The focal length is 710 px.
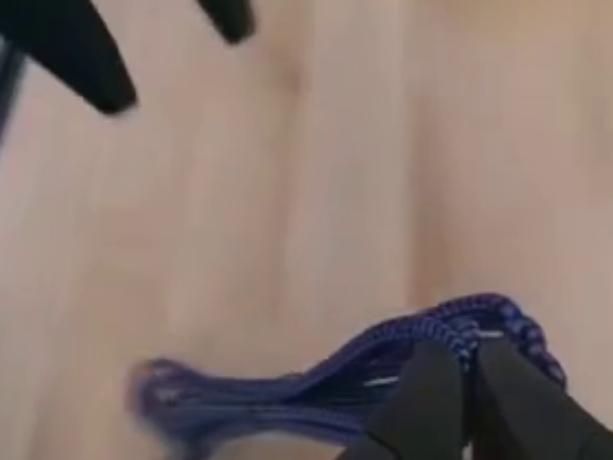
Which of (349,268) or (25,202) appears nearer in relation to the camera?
(349,268)

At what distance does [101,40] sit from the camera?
157mm

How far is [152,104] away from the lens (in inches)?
12.34

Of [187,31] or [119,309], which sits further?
[187,31]

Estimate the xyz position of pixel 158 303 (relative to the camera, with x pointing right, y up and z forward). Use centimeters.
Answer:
(-5.1, -2.6, 26.0)

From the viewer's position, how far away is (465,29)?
26.9cm

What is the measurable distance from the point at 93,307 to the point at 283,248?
0.250 feet

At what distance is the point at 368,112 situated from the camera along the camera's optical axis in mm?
267

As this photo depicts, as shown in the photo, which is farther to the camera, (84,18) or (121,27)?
(121,27)

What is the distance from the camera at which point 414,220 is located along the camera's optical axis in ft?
0.775

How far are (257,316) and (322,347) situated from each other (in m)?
0.028

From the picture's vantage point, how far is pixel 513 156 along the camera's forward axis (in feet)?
0.766

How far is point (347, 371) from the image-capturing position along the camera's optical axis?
16.0 centimetres

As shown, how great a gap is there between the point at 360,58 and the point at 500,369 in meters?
0.210

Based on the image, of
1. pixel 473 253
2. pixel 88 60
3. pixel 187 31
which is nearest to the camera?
pixel 88 60

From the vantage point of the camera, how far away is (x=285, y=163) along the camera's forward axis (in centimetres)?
27.0

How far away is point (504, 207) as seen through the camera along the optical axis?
226 millimetres

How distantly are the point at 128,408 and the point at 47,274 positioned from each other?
0.073m

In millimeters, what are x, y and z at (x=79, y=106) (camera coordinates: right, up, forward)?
(-99, 54, 331)

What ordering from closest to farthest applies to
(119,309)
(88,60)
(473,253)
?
(88,60) → (473,253) → (119,309)

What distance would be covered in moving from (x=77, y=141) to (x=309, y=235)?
0.128 m

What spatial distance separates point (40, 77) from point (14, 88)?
0.046 feet

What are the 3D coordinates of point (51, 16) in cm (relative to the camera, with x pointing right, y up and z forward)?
(-4.9, 4.2, 14.6)
